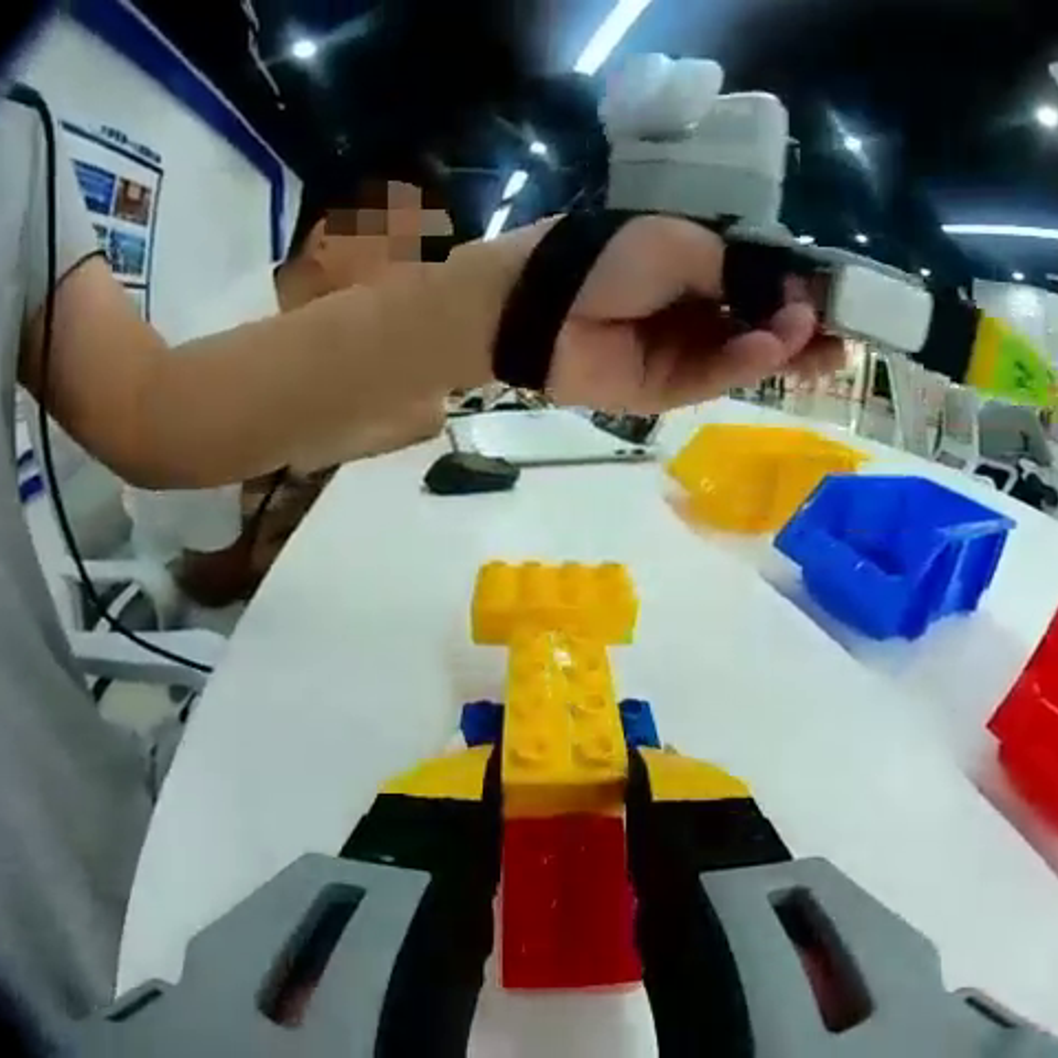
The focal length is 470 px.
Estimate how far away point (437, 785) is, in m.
0.084
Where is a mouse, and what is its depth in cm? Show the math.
Location: (461, 472)
Edge pixels: (428, 473), (519, 473)
Size in the image = 519 - 428 = 91 px
Real size ≈ 9.4 cm
Depth = focal length * real size / size in the image = 470 * 9.4 / 91 = 48.5 cm
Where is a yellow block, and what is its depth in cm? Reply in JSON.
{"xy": [565, 748], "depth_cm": 10.5}
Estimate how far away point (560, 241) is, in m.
0.137
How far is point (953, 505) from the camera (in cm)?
28.9
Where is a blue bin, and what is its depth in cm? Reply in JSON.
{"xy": [893, 552], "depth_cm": 32.8}
